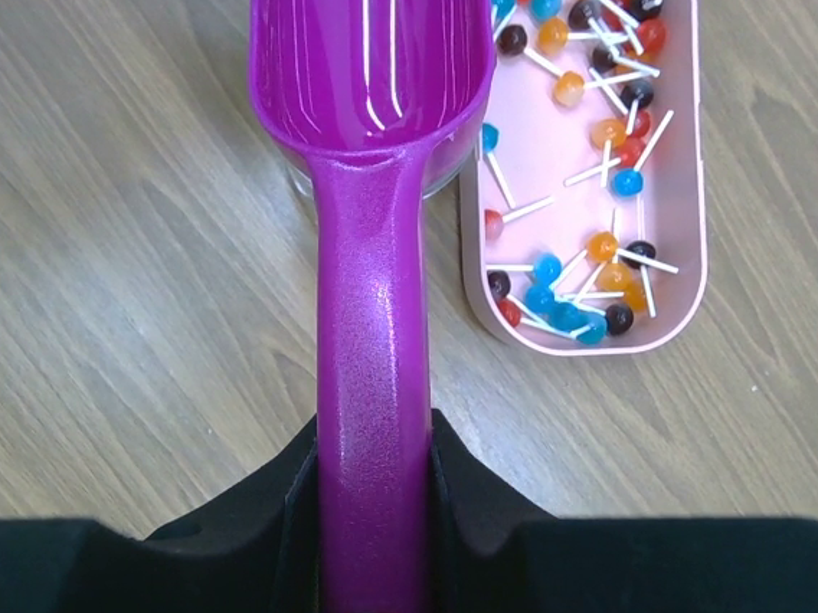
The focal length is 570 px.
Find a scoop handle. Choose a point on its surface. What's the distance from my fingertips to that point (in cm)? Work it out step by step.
Where the fingertips would meet: at (379, 422), depth ≈ 14.9 cm
Scoop handle: at (375, 393), depth ≈ 10.8 cm
Ahead = object depth - fingertip depth = 10.8 - 14.9 = -4.1 cm
Right of the fingertips ≈ 0.1 cm
Down from the fingertips ≈ -1.1 cm
Distance = sqrt(ahead^2 + right^2 + down^2) = sqrt((-4.1)^2 + 0.1^2 + (-1.1)^2) = 4.2 cm
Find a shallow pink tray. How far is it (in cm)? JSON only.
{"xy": [545, 148], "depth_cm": 27.6}
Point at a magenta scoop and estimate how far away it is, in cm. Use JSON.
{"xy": [372, 85], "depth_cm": 15.2}
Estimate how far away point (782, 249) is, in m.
0.296
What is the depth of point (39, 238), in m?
0.254
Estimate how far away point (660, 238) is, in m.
0.272
